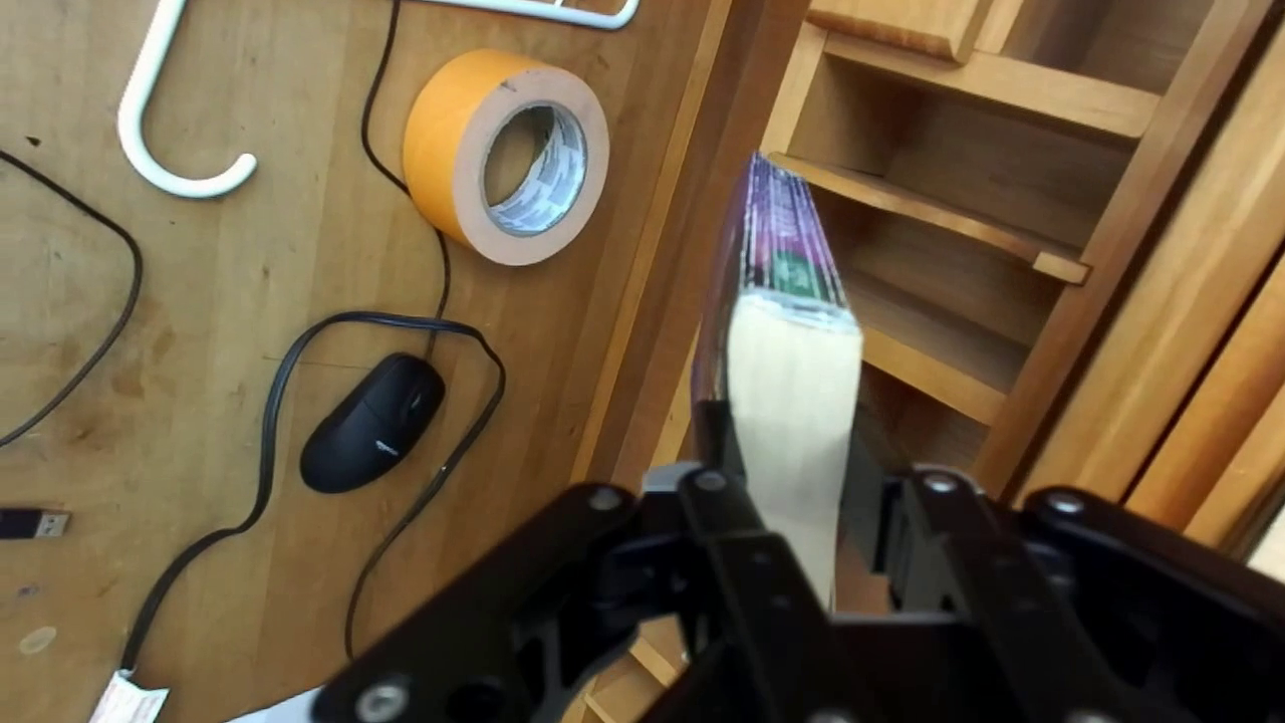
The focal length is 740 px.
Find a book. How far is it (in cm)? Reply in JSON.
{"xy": [778, 344], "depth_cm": 16.2}
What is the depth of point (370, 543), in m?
0.54
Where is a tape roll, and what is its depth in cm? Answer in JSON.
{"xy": [493, 83], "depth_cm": 39.0}
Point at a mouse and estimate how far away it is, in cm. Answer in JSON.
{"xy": [367, 433], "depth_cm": 46.1}
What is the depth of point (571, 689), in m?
0.11
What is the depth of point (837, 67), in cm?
40.6
